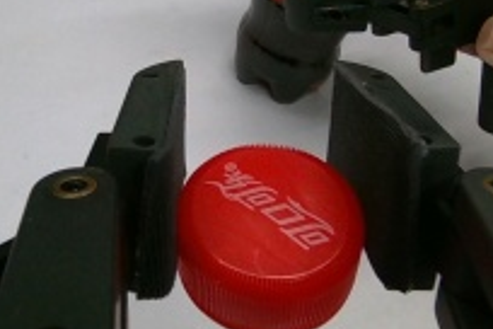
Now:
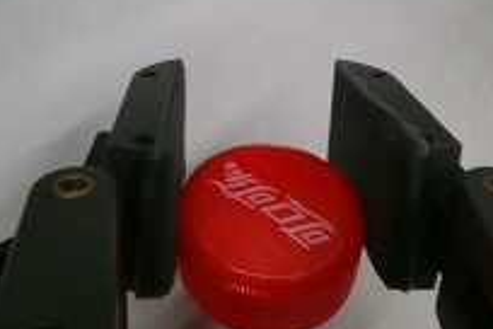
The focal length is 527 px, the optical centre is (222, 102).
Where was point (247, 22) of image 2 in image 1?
hidden
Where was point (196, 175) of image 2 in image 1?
on the gripper
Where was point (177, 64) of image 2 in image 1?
on the gripper
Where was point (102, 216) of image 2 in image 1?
on the gripper
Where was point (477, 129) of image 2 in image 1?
out of view
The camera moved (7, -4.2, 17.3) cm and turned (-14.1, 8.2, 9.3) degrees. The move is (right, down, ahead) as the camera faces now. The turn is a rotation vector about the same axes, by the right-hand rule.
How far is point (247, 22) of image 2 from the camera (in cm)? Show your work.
Match in image 1: hidden, so can't triangulate
Depth by eye ~ 15.3 cm
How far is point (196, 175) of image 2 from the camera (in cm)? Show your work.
Match in image 1: it moves with the camera, so can't triangulate
Depth by eye ~ 8.9 cm
